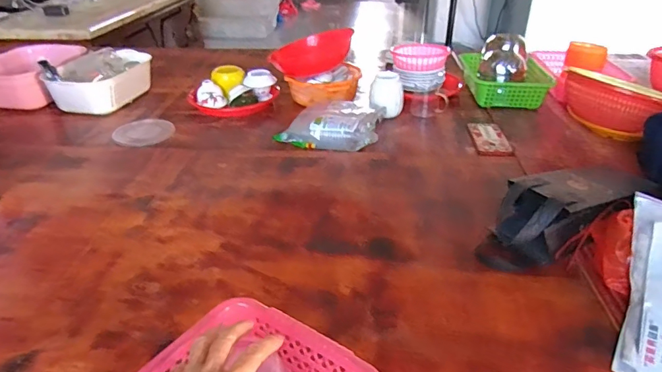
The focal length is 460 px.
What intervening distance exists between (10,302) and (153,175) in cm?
36.4

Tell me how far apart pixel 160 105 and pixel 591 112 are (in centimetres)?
113.5

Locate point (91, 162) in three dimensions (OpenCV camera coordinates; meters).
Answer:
(-0.539, -0.053, 1.023)

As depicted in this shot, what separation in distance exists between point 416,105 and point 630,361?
80.9cm

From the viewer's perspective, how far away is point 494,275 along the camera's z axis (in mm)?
667

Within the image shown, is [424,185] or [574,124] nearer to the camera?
[424,185]

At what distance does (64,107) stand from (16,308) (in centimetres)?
82.0

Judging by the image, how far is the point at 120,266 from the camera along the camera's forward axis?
703 millimetres

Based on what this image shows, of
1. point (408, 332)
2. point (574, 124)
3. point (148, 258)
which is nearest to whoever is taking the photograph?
point (408, 332)

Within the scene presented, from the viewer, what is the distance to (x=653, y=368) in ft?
1.706

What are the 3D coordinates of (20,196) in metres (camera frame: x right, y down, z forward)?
(-0.604, 0.021, 0.886)

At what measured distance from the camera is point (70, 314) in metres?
0.627

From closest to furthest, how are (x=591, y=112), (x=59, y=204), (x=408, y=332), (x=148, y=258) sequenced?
(x=408, y=332)
(x=148, y=258)
(x=59, y=204)
(x=591, y=112)

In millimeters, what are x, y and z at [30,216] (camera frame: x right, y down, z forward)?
(-544, 54, 825)

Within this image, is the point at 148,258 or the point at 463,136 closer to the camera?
the point at 148,258

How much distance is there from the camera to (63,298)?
0.653m

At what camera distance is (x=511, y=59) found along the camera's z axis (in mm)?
1183

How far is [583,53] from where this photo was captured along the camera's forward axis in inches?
47.52

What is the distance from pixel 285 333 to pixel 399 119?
2.568ft

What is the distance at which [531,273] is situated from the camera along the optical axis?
667mm

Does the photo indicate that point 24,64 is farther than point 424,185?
Yes

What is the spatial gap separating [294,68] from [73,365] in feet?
3.081

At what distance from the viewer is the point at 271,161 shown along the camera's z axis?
39.11 inches
